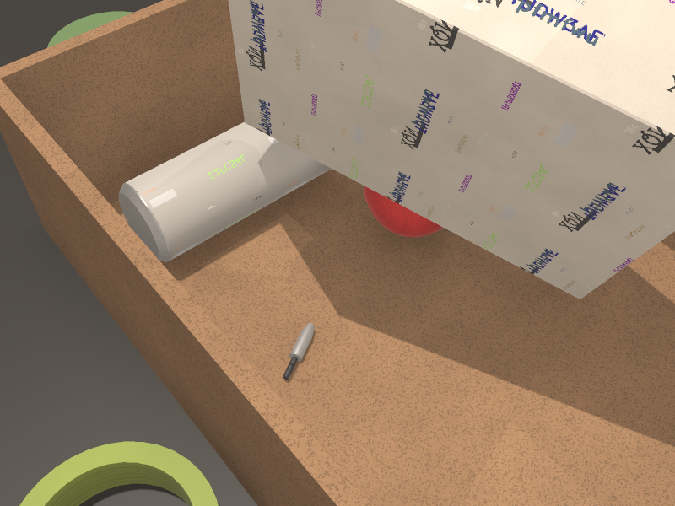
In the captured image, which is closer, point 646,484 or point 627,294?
point 646,484

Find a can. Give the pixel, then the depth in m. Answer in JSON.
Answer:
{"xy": [212, 189], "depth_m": 0.453}

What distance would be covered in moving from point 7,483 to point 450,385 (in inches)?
9.13

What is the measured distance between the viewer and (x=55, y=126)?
0.447 meters

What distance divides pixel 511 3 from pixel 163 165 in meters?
0.248

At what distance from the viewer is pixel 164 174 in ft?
1.477

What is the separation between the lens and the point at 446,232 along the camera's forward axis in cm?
48.8

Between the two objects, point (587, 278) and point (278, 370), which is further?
point (278, 370)

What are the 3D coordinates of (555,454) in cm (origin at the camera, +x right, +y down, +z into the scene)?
(11.0, 10.1, 38.9)

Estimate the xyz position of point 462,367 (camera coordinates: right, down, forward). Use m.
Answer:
(0.069, 0.063, 0.423)

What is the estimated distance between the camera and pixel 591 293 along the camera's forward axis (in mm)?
454

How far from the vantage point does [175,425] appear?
1.333ft

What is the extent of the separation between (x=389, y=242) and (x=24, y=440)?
23.6 cm

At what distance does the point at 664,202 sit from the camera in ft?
0.993

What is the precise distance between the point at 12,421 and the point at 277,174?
20.3 centimetres

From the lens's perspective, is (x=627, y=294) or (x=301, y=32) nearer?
(x=301, y=32)

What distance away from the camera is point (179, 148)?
1.704 feet

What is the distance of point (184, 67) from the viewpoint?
18.96 inches
